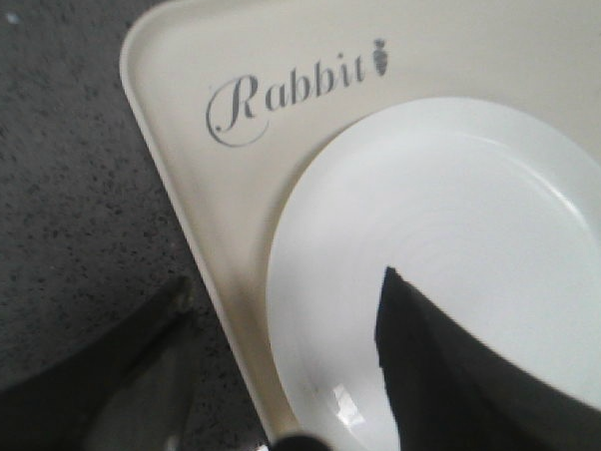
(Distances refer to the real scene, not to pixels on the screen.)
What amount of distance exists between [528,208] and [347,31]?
0.126 meters

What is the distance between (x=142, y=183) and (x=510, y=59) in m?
0.205

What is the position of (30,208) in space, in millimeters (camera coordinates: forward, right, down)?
(199, -109, -7)

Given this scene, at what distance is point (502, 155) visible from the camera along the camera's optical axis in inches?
9.54

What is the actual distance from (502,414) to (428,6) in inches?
9.61

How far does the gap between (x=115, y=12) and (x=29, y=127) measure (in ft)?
0.219

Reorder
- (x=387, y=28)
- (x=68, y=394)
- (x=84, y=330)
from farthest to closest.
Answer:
(x=387, y=28)
(x=84, y=330)
(x=68, y=394)

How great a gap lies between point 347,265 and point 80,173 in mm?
121

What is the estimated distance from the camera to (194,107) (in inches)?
8.69

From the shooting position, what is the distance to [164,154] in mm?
208

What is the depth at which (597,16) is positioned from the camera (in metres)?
0.288

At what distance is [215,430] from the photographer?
7.73 inches

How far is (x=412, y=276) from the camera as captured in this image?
22.4cm

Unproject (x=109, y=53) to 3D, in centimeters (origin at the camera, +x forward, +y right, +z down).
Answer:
(22.0, -8.7, -7.8)

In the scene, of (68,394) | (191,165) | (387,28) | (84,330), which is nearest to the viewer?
(68,394)

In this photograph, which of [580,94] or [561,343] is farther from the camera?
[580,94]

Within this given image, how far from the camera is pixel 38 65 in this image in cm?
21.2

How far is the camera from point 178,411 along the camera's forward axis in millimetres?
103

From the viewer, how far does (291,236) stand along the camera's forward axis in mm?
204

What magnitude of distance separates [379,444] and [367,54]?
0.181 m

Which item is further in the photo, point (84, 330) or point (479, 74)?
point (479, 74)

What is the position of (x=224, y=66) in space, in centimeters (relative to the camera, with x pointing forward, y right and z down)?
(22.8, -3.6, -7.5)
